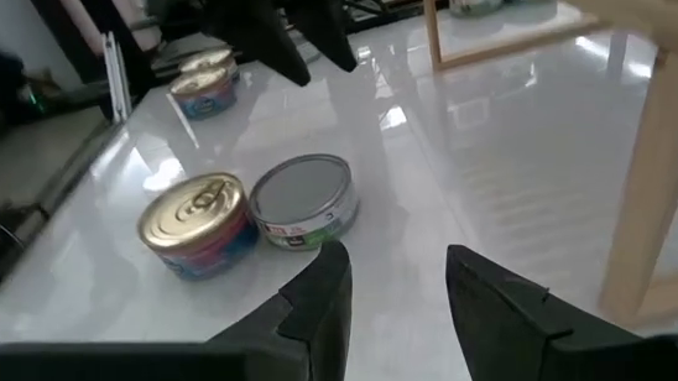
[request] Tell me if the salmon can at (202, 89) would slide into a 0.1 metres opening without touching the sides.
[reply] yes
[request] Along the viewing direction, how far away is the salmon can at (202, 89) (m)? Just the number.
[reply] 0.532
